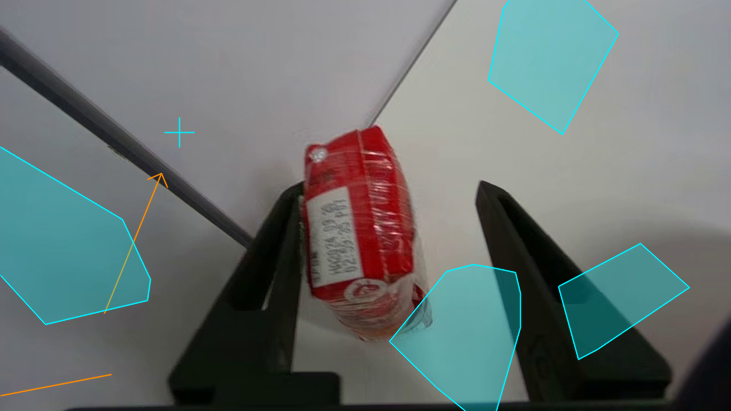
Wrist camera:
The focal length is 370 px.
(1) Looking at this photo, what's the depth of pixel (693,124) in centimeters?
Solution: 19.3
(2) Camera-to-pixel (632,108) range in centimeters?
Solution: 20.6
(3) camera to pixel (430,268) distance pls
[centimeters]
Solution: 18.7
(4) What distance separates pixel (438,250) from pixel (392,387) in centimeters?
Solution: 6.9
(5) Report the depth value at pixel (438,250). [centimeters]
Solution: 19.1
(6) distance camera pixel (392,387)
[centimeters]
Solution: 16.5
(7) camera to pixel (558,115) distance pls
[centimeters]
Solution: 21.3
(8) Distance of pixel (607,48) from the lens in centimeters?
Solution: 22.8
